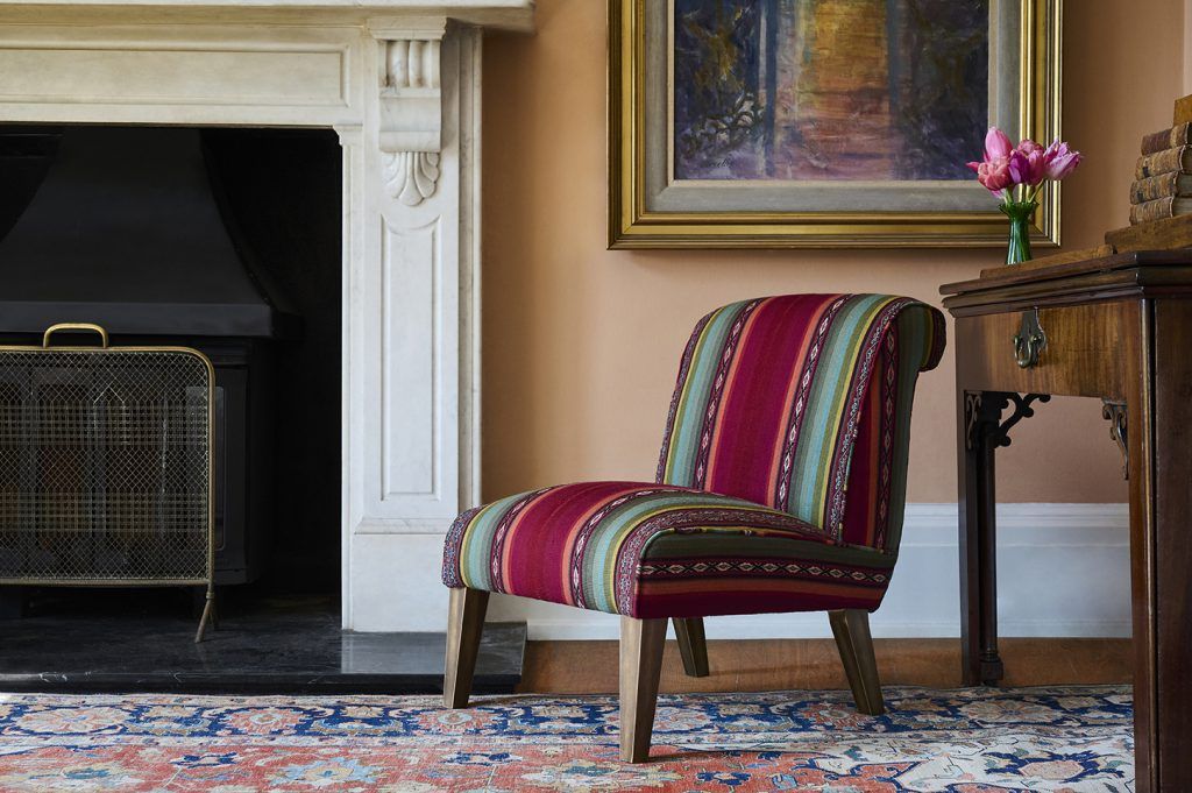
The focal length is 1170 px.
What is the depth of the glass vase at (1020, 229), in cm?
246.3
